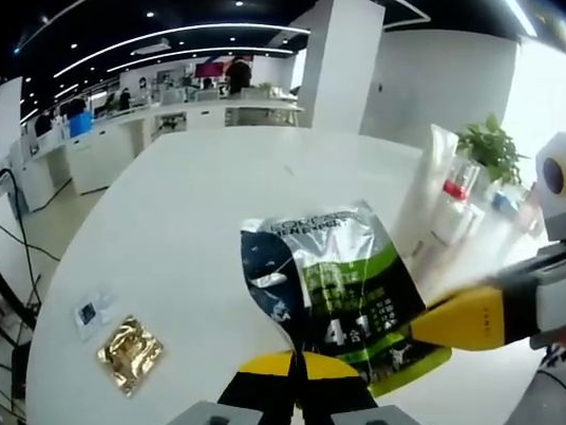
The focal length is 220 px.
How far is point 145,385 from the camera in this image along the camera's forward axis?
0.389ft

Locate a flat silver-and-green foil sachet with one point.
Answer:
[350, 288]

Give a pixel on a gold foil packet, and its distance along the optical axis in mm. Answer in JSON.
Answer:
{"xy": [129, 352], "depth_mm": 140}

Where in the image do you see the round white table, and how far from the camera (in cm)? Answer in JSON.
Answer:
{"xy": [164, 248], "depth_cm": 26.4}

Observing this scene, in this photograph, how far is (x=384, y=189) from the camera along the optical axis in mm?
491

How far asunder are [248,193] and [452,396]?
420 mm

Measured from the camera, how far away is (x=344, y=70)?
86.20 inches

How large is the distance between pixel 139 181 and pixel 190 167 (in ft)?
0.426

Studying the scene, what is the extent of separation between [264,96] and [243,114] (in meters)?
0.454

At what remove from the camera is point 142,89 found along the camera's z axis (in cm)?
363.2

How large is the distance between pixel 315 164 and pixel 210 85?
408.8cm

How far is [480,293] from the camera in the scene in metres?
0.063

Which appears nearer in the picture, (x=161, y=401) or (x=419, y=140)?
(x=161, y=401)

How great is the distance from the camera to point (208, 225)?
31.2 cm

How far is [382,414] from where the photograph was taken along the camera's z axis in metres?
0.041

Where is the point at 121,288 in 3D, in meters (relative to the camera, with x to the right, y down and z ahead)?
(-0.193, 0.078, 0.202)

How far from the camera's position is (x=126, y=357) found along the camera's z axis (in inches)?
5.30

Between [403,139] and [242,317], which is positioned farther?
[403,139]

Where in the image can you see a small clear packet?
(91,312)

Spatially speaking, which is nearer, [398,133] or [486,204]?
[486,204]

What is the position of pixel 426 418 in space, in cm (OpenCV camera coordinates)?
(12.4, 17.3, 9.9)
